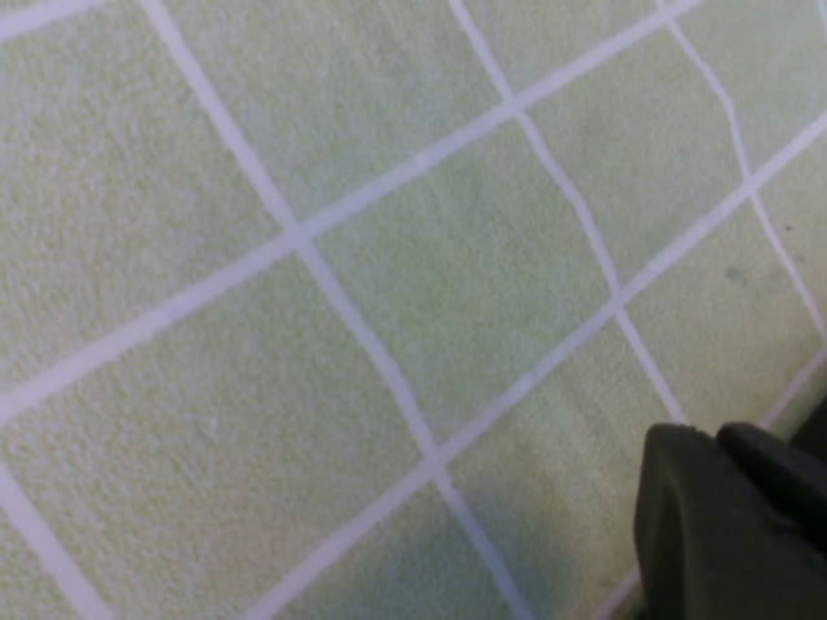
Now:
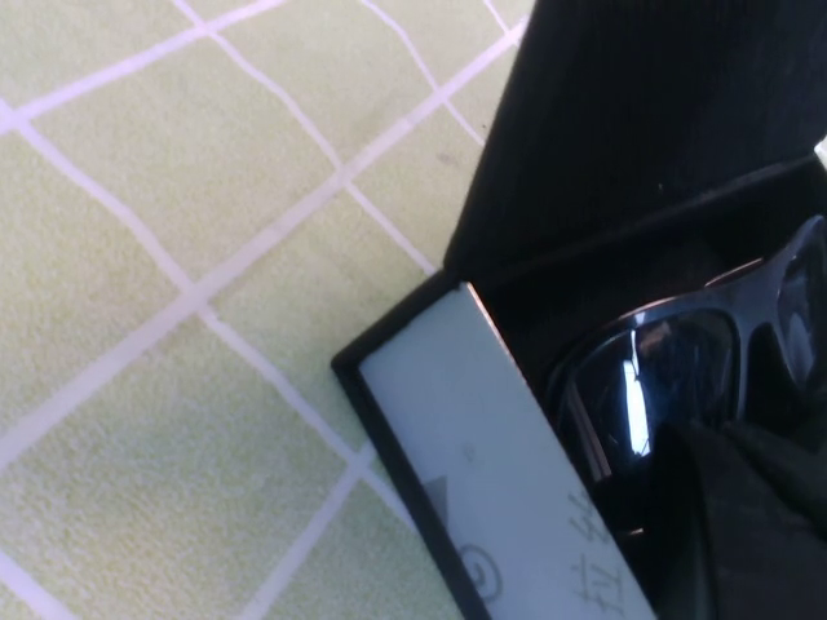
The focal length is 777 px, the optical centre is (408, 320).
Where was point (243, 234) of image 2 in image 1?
[499, 384]
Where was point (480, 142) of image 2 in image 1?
[777, 252]
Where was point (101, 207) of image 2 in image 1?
[368, 357]
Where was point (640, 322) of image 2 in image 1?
out of view
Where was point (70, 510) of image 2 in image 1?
out of view
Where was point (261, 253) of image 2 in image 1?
[512, 407]
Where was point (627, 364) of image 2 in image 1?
out of view
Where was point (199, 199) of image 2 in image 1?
[464, 343]
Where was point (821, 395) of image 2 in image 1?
out of view
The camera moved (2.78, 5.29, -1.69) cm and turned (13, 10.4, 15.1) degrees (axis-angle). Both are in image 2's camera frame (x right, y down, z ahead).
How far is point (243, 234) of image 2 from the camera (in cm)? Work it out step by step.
Same point in image 1: (499, 384)
Lens distortion: small
Without the rotation = (499, 384) rotated by (-13, -10.4, -15.1) degrees = (397, 557)
Parallax in y = 557 - 234 = 323 px
Pixels from centre = 557 - 320 = 237 px
Depth = (focal length * move down - pixels from centre * move ahead) / parallax = (777 * 5.29 - 237 * (-1.69)) / 323 = (4110.33 - (-400.53)) / 323 = 4510.86 / 323 = 14.0 cm
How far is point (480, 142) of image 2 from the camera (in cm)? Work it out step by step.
Same point in image 1: (777, 252)
Lens distortion: small
Without the rotation = (777, 252) rotated by (-13, -10.4, -15.1) degrees = (610, 356)
Parallax in y = 356 - 142 = 214 px
Pixels from centre = 356 - 320 = 36 px
Depth = (focal length * move down - pixels from centre * move ahead) / parallax = (777 * 5.29 - 36 * (-1.69)) / 214 = (4110.33 - (-60.84)) / 214 = 4171.17 / 214 = 19.5 cm
